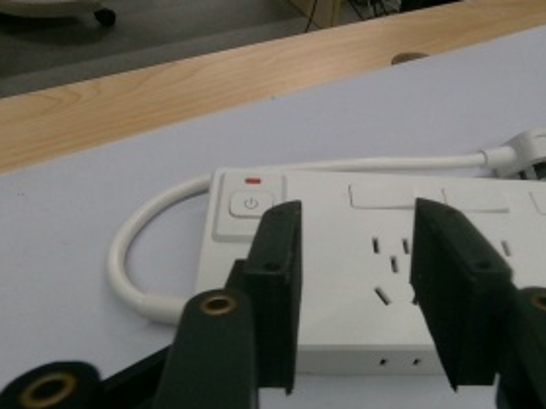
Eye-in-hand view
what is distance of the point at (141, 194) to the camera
0.221 m
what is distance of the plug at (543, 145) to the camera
0.204 m
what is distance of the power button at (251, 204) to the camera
0.181 m
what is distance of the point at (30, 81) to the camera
1.392 m
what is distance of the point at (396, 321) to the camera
0.150 m
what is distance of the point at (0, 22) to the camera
1.609 m
